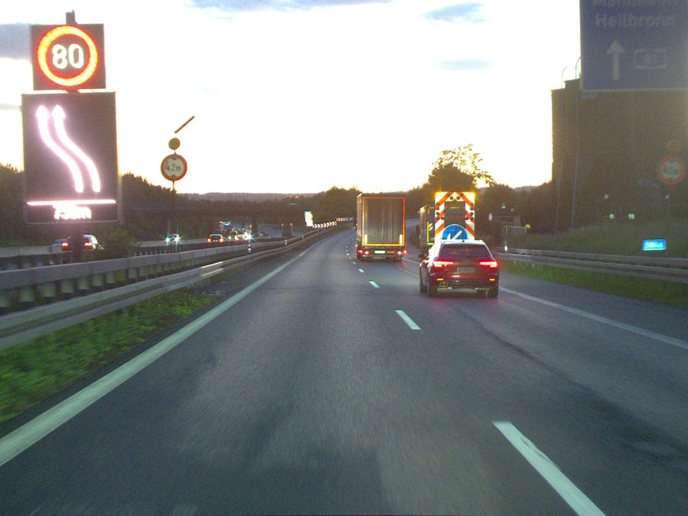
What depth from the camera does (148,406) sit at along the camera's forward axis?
43.2 feet

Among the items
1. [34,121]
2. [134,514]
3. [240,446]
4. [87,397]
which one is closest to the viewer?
[134,514]

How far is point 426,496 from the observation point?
8.76 m

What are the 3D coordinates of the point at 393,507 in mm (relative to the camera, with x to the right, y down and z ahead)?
(281, 1413, 8413)

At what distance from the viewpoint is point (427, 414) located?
41.9ft

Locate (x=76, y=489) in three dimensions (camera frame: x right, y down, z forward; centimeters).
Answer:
(-163, 140, 898)

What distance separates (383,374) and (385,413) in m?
3.62

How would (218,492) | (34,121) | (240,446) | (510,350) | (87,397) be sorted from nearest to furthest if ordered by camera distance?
(218,492), (240,446), (87,397), (510,350), (34,121)

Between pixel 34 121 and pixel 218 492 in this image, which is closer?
pixel 218 492

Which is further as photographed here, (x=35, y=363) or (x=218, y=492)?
(x=35, y=363)

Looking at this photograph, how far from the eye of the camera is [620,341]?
21.6m

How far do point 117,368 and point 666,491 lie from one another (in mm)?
9451

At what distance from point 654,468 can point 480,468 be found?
1.19 m

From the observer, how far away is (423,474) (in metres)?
9.58

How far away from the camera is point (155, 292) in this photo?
24986 millimetres

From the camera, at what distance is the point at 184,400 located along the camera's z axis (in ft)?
45.4

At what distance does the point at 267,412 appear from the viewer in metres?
13.0

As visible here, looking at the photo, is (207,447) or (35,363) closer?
(207,447)

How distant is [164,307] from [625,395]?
14818mm

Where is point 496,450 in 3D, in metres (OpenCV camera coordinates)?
(1.11, 1.40, 10.77)

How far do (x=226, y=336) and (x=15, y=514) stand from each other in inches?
564

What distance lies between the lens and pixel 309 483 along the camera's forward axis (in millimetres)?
9163

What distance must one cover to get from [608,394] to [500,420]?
7.69ft
